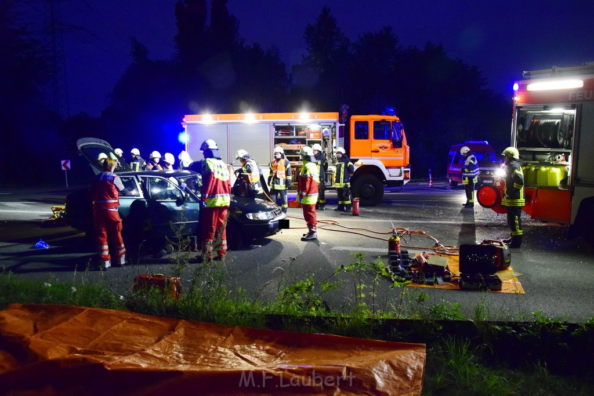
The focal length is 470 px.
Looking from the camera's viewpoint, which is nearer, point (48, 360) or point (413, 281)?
point (48, 360)

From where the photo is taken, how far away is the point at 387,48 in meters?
39.3

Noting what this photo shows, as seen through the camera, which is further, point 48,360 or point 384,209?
point 384,209

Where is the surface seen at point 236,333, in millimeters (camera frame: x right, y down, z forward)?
(-501, 1118, 3881)

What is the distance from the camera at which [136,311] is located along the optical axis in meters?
4.50

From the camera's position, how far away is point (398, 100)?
37781 mm

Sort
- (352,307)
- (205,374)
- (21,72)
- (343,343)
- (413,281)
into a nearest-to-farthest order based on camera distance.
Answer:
1. (205,374)
2. (343,343)
3. (352,307)
4. (413,281)
5. (21,72)

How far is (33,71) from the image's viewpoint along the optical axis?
32.2m

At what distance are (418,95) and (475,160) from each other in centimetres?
2701

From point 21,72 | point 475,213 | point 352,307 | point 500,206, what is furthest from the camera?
point 21,72

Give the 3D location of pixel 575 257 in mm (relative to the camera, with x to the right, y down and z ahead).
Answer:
(4293, 913, 7242)

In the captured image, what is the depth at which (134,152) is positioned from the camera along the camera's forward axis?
1369 centimetres

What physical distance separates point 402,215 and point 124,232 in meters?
6.75

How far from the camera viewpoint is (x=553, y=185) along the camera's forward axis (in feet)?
26.3

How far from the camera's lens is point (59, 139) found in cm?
3294

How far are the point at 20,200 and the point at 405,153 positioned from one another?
12.7m

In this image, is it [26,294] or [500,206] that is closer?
[26,294]

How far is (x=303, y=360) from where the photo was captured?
3.41 meters

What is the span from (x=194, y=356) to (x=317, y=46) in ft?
133

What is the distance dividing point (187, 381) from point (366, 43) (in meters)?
40.0

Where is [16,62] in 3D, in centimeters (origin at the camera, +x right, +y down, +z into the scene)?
(-1903, -921, 3184)

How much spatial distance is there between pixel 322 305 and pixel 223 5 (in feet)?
132

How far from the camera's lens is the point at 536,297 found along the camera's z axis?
17.6 feet
